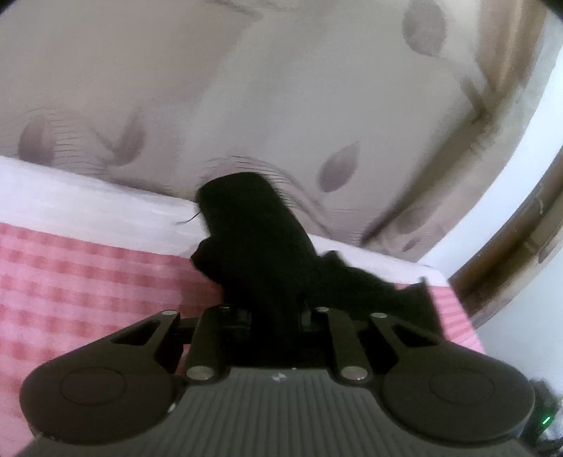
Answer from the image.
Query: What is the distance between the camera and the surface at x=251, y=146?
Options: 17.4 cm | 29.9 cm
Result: 29.9 cm
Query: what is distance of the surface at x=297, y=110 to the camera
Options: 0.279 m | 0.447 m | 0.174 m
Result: 0.279 m
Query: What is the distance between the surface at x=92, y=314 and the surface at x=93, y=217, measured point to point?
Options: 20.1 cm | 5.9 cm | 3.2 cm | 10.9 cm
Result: 10.9 cm
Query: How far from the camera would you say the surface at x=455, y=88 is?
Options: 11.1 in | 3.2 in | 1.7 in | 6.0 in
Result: 11.1 in
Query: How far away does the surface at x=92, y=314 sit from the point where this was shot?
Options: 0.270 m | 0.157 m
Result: 0.157 m
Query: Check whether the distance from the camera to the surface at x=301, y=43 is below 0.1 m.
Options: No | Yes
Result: No
